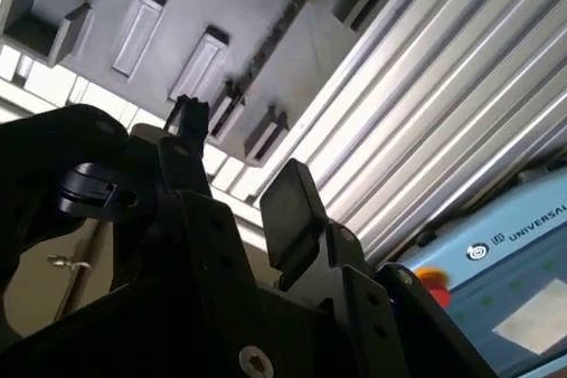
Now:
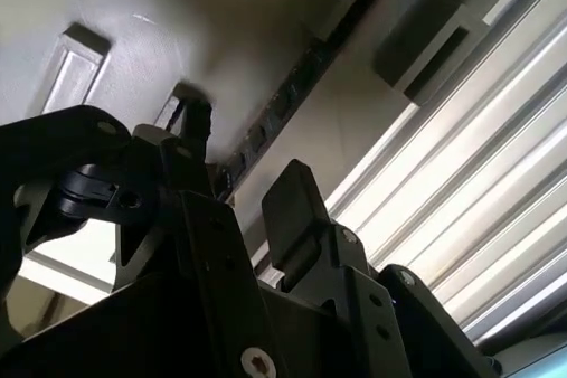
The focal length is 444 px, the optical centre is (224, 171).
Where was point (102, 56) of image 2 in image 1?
[162, 7]
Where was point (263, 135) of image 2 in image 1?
[263, 57]
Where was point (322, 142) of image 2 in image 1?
[302, 65]
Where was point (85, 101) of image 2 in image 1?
[148, 38]
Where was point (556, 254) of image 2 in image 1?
[473, 151]
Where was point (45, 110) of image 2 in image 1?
[124, 43]
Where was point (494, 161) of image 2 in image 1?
[422, 80]
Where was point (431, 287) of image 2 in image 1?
[385, 178]
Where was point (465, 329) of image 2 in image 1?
[413, 212]
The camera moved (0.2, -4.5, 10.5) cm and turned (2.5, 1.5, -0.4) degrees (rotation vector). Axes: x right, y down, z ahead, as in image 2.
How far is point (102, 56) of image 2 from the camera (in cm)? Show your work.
In image 1: (162, 7)
Lens distortion: small
Corrected for the turn = (162, 7) rotated by (-2.5, -1.5, 0.4) degrees = (152, 28)
Parallax in x = 152 - 102 = 50 px
Pixels from centre = 152 - 224 = -72 px
Depth = (focal length × move right - pixels from centre × move ahead) / parallax = (444 × 0.2 - (-72) × 10.5) / 50 = (88.8 - (-756)) / 50 = 844.8 / 50 = 16.9 cm
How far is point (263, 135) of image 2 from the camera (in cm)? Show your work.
In image 1: (263, 57)
Lens distortion: small
Corrected for the turn = (263, 57) rotated by (-2.5, -1.5, 0.4) degrees = (252, 78)
Parallax in y = 78 - 135 = -57 px
Pixels from centre = 78 - 171 = -93 px
Depth = (focal length × move down - pixels from centre × move ahead) / parallax = (444 × (-4.5) - (-93) × 10.5) / (-57) = (-1998 - (-976.5)) / (-57) = -1021.5 / (-57) = 17.9 cm
